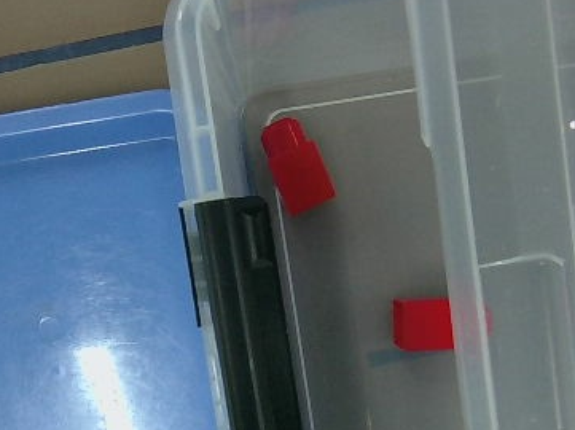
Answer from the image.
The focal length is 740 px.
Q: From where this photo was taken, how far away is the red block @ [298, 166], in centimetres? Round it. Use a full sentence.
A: The red block @ [298, 166] lies at roughly 45 centimetres from the camera.
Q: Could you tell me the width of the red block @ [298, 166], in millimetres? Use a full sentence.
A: The red block @ [298, 166] measures 32 millimetres across.
